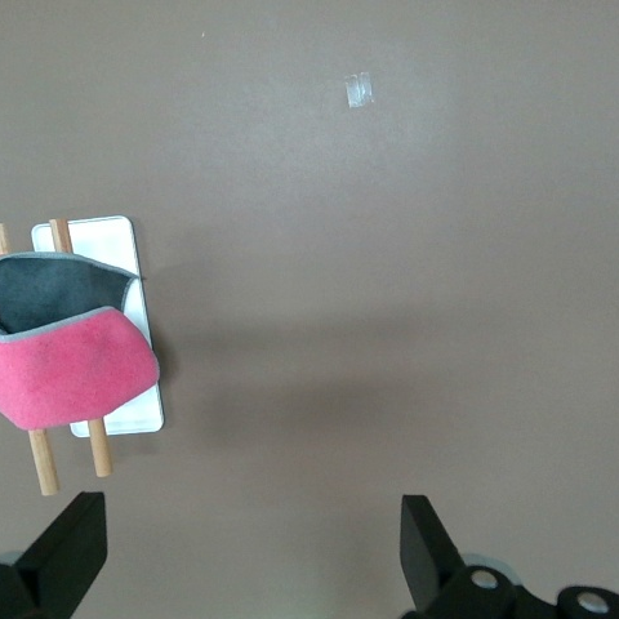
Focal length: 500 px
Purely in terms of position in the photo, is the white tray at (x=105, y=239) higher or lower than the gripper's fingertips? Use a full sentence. In the photo, the white tray at (x=105, y=239) appears higher than the gripper's fingertips.
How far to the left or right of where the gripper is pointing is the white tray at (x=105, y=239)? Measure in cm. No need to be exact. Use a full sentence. To line the gripper up with the white tray at (x=105, y=239), it needs to move 18 cm to the left.
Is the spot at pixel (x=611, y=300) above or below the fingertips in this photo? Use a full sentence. The spot at pixel (x=611, y=300) appears above the fingertips in the photo.
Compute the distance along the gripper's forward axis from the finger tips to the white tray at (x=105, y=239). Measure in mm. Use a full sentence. Only counting the approach direction, the white tray at (x=105, y=239) is forward of the fingertip plane by 372 mm.
